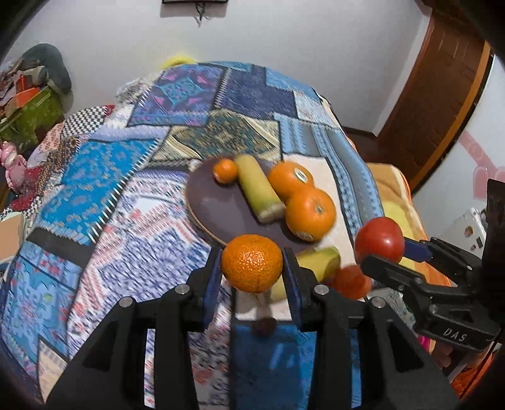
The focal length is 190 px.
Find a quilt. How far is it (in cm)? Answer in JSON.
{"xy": [95, 202], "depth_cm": 20.5}
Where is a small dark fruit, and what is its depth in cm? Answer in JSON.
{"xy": [264, 326], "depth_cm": 15.6}
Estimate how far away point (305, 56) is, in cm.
111.0
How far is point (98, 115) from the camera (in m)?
0.53
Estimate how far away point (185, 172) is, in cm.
26.5
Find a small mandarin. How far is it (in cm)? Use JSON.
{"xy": [225, 170], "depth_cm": 25.8}
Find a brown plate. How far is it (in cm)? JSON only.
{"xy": [218, 211], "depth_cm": 23.5}
